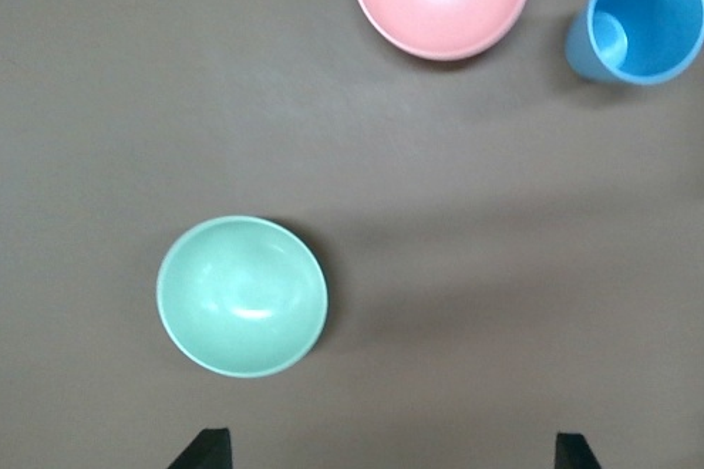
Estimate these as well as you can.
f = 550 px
Prompt: Is it false that the green bowl located at [239, 287] sits left of the photo's centre?
Response: no

Prompt: Suppose a robot must pull the blue cup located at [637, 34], not push it, so it lines up with the image centre. Which side of the blue cup should the gripper hold, left or right?
Response: left

Prompt: In the picture, is moving to the green bowl located at [239, 287] from the centre a move away from or towards the left edge?
Response: towards

